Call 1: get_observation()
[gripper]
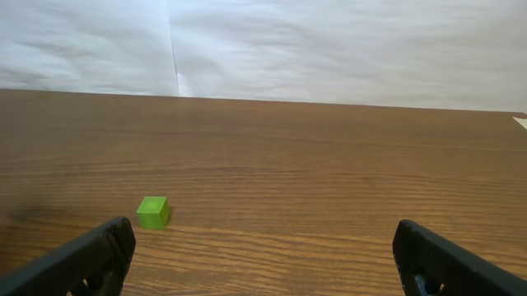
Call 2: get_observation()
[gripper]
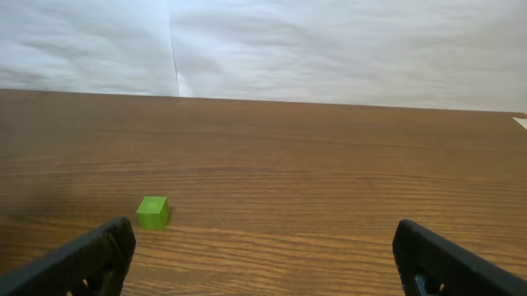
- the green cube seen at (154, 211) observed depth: 0.297 m
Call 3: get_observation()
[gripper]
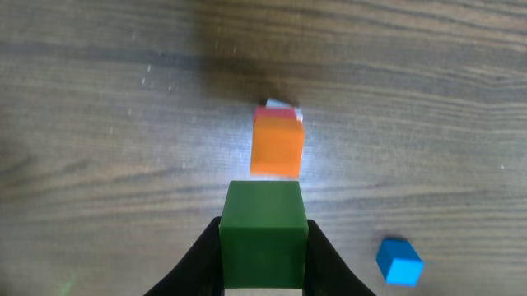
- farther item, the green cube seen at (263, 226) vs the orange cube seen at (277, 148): the orange cube
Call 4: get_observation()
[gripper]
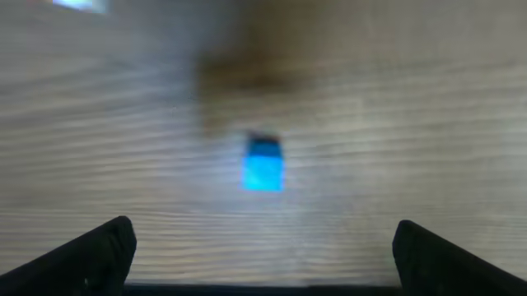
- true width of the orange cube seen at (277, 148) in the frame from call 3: 0.027 m
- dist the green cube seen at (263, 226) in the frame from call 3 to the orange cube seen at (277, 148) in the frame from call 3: 0.068 m
